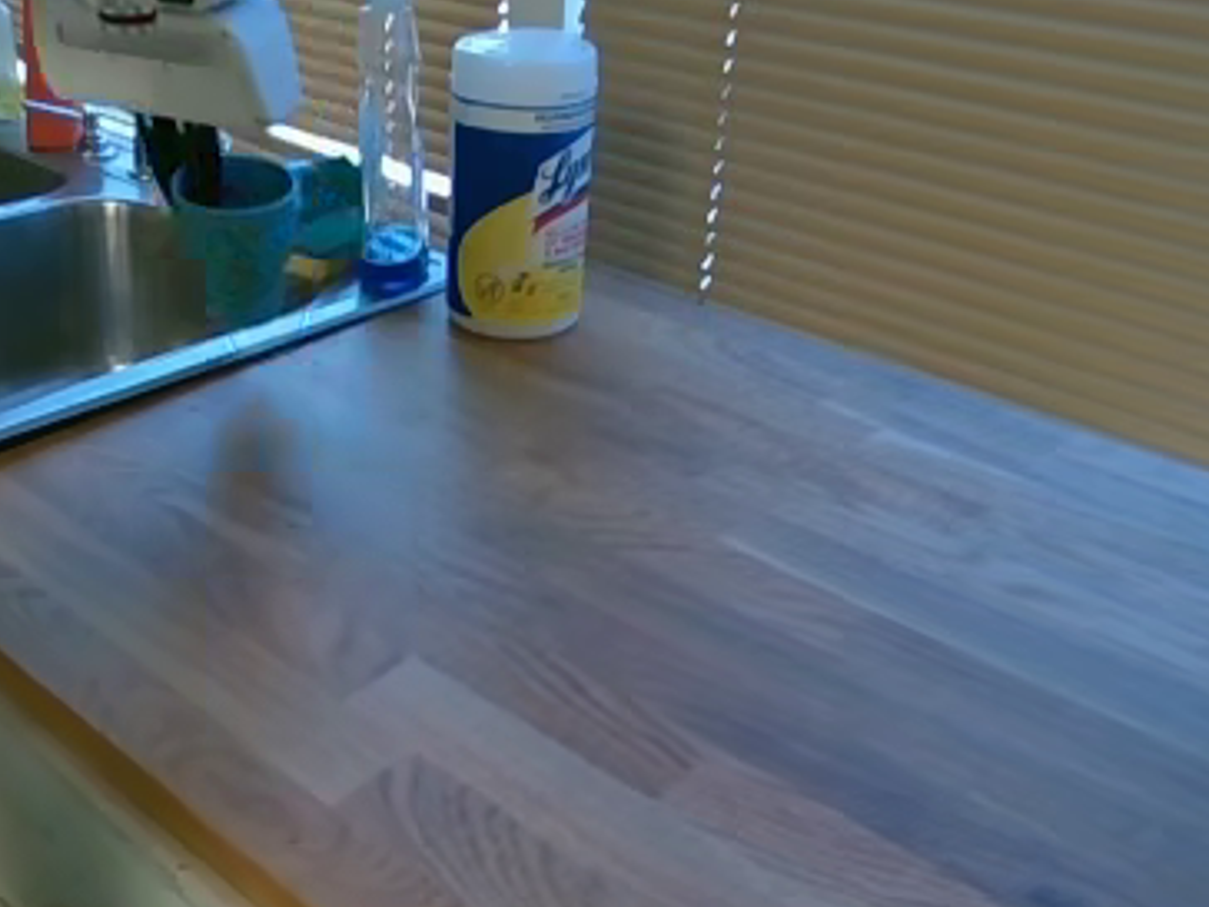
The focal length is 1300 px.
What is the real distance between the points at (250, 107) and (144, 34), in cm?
8.8
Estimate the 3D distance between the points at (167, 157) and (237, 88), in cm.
10.4
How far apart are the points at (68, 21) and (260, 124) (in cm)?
16.1
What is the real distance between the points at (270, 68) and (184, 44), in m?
0.06
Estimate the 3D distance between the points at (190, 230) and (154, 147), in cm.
6.0
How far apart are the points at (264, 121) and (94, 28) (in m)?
0.14
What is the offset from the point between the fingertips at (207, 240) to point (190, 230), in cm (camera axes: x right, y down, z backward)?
-1.0, -0.4, 1.2
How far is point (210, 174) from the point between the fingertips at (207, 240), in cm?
5.5
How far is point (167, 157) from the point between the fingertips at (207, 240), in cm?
6.6
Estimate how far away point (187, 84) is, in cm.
80.4
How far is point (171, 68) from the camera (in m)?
0.80
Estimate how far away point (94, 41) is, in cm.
83.4
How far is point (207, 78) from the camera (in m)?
0.79
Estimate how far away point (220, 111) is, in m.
0.80
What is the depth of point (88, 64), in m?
0.85
